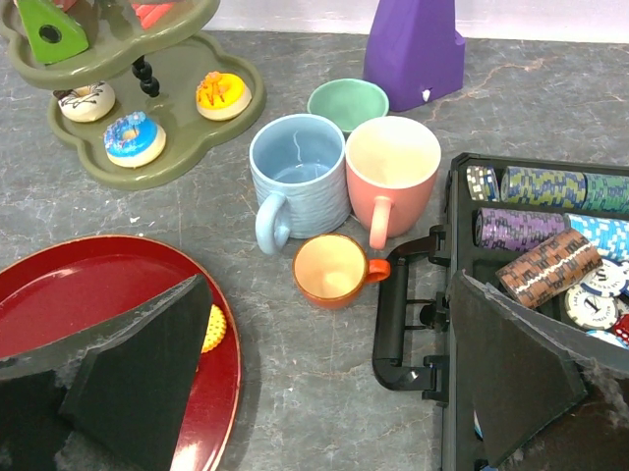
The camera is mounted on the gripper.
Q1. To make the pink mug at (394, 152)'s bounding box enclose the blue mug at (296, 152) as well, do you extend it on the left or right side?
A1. Left

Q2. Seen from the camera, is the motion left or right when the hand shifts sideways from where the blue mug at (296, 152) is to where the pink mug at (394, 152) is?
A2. Right

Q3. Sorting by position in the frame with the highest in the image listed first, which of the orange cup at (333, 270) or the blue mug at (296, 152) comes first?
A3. The blue mug

